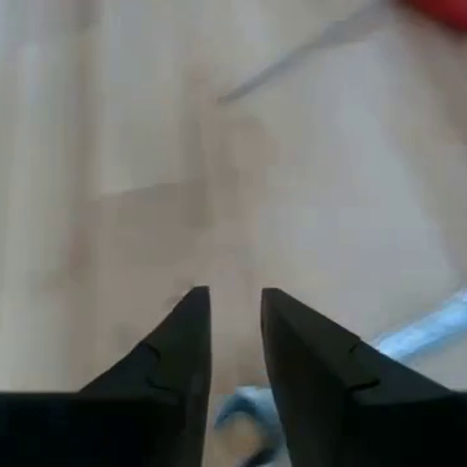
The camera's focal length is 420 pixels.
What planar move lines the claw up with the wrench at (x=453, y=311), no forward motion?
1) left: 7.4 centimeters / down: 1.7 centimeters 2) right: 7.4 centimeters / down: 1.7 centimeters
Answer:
2)
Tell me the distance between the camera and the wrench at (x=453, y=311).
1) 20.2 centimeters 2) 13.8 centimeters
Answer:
2)
